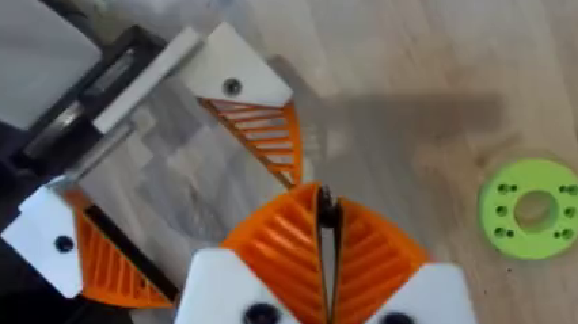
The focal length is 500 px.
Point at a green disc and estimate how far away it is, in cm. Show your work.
Position in the image: (532, 195)
Edges: (533, 159), (533, 258)
Size in the image = 258 − 159 = 99 px
Real size ≈ 8.5 cm
Depth = focal length × real size / size in the image = 500 × 8.5 / 99 = 42.9 cm
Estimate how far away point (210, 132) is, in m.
0.444
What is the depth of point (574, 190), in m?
0.423
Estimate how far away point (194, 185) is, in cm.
45.5
